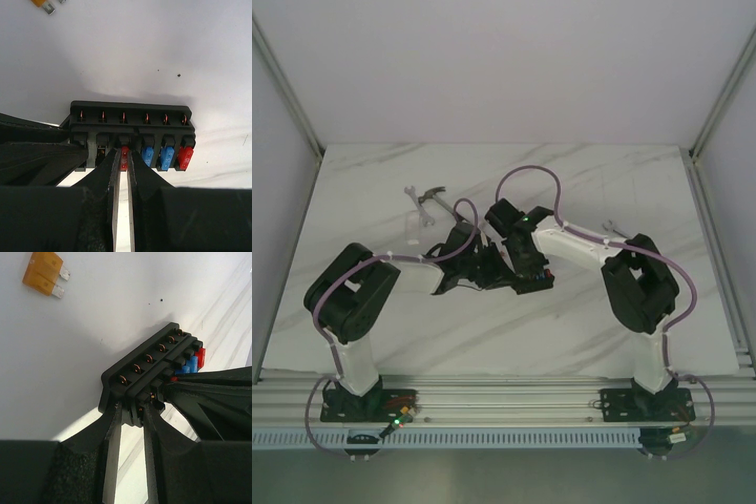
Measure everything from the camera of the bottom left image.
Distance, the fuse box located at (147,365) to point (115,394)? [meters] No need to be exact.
0.03
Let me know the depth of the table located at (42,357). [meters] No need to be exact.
0.11
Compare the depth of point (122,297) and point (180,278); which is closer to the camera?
point (122,297)
